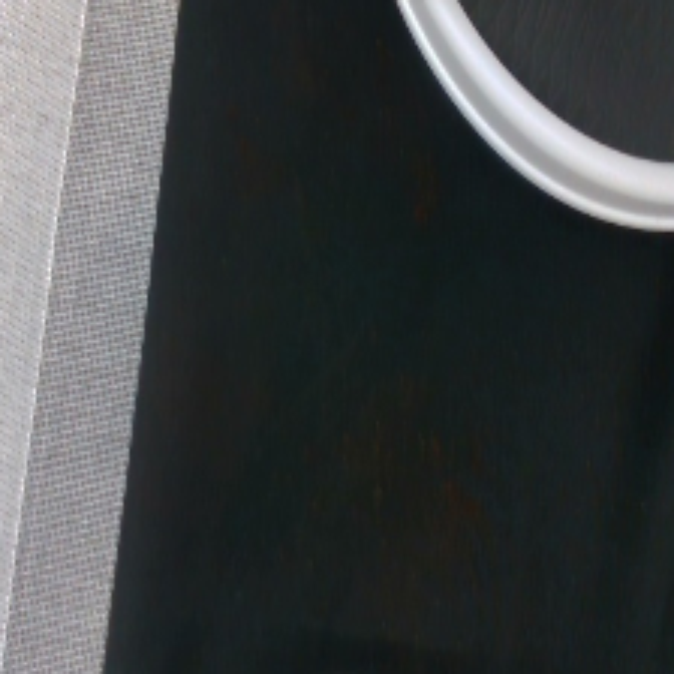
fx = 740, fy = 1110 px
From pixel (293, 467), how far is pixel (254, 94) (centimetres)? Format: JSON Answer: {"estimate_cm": 11.9}
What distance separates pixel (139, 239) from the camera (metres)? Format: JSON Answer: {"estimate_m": 0.337}
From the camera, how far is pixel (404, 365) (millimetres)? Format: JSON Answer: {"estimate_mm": 347}
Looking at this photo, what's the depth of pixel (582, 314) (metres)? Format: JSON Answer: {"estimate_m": 0.360}
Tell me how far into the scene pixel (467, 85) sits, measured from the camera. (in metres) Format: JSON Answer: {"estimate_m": 0.346}
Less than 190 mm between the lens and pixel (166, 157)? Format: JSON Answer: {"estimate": false}
